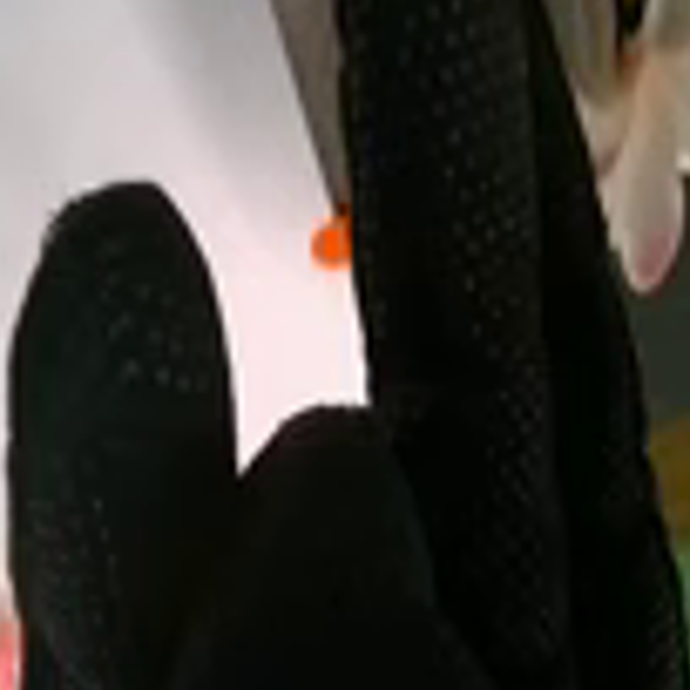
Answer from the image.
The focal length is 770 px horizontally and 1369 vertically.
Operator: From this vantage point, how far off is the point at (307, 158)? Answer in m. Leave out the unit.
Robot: 0.166
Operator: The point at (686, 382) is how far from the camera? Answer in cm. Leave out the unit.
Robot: 26.7
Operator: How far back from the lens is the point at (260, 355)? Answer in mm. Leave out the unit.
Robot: 210
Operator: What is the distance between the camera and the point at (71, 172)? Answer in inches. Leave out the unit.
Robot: 6.2
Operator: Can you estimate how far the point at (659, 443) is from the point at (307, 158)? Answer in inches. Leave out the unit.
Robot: 7.6
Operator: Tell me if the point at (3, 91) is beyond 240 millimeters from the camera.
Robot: nope
